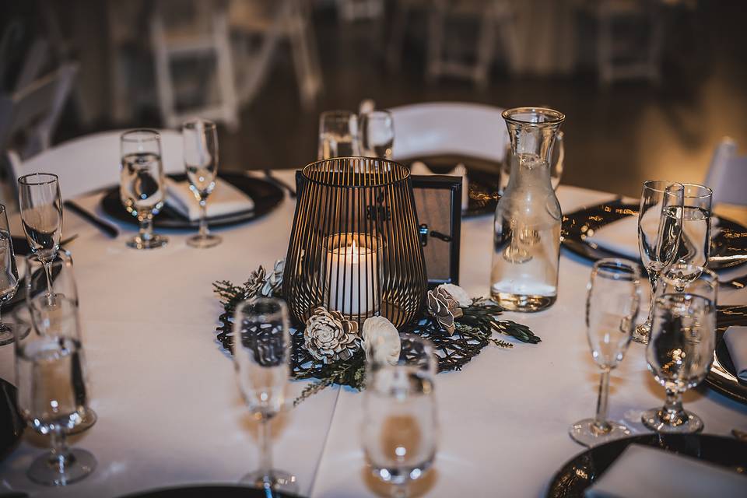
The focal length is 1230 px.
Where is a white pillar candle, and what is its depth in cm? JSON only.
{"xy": [352, 275], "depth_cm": 154.8}
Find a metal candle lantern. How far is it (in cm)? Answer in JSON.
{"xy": [355, 241], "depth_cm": 154.7}
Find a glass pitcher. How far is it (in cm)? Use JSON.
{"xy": [527, 216], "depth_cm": 168.1}
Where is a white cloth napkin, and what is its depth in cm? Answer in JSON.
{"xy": [215, 200], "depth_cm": 204.9}
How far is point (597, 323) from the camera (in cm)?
140.8
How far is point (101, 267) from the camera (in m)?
1.873
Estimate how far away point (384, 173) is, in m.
1.640
